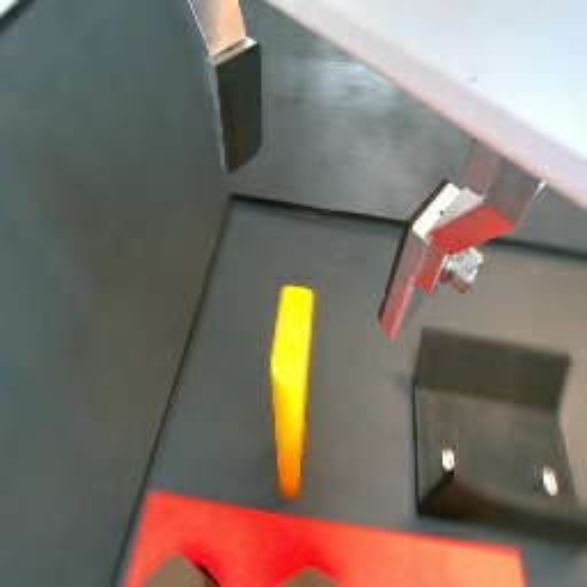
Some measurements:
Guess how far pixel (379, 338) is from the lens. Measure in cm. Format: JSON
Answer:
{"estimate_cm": 33.9}
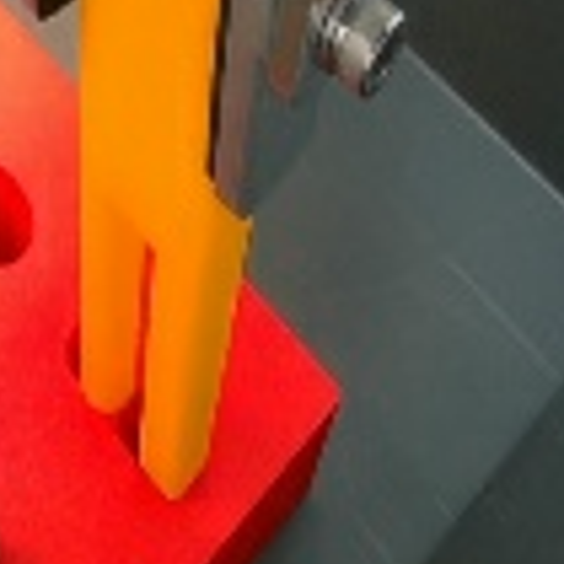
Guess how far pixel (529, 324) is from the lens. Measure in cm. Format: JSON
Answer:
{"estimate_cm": 33.5}
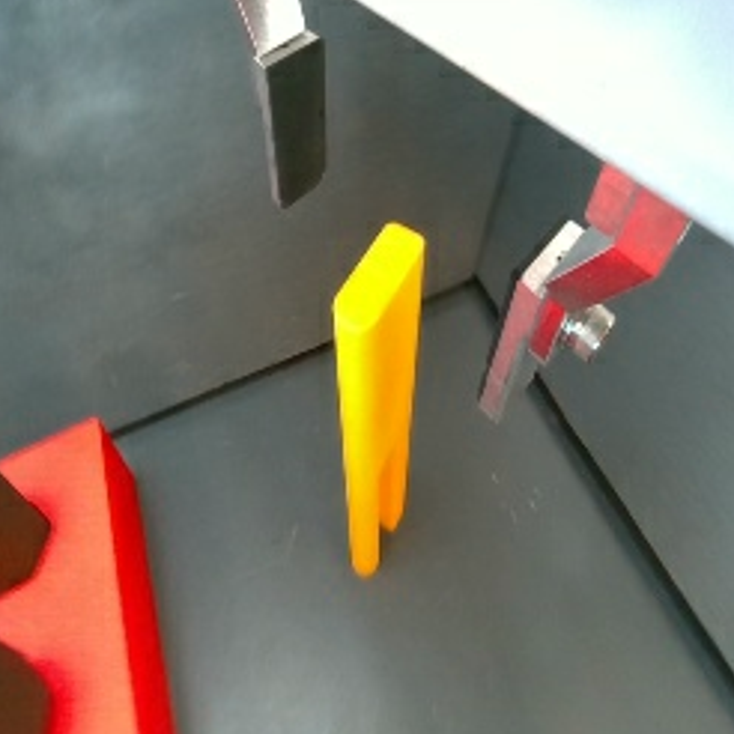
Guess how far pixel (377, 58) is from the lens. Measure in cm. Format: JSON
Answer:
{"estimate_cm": 31.2}
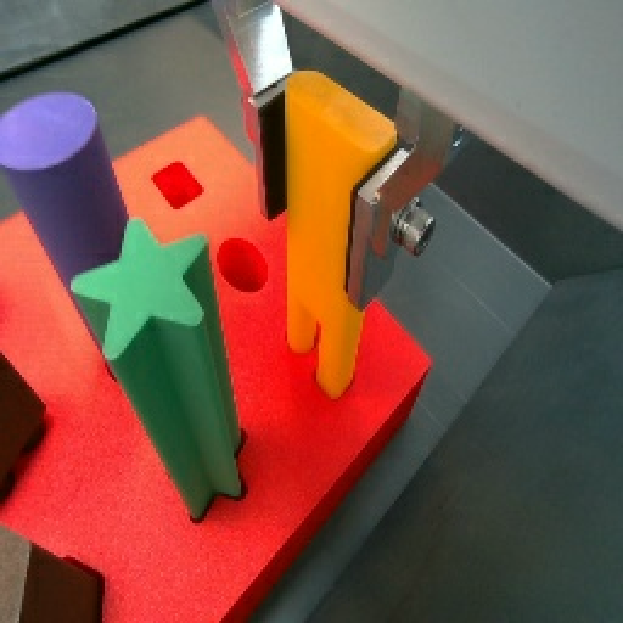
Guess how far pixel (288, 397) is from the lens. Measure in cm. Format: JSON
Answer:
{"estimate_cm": 19.9}
